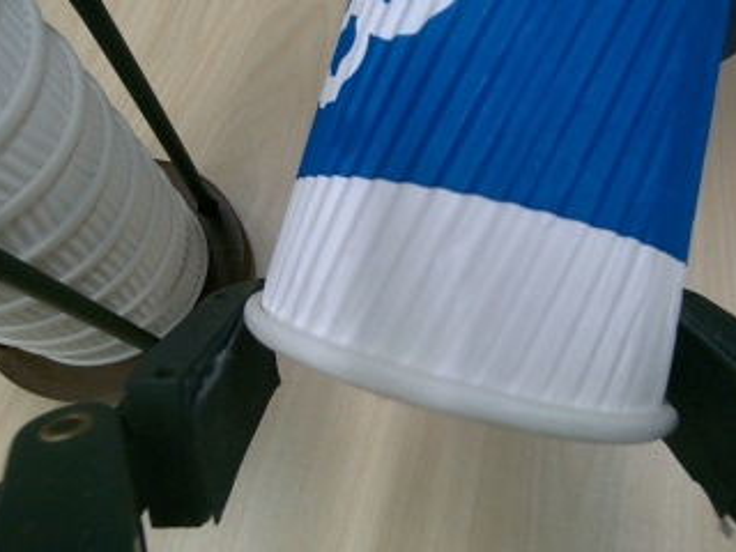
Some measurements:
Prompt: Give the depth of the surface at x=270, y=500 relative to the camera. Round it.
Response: Roughly 19 centimetres.

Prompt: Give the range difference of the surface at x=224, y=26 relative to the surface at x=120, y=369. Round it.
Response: Roughly 9 centimetres.

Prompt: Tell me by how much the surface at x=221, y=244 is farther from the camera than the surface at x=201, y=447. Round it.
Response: Roughly 14 centimetres.

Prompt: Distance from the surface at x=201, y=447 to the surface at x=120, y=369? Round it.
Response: Roughly 14 centimetres.

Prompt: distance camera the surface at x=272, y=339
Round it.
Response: Roughly 7 centimetres.

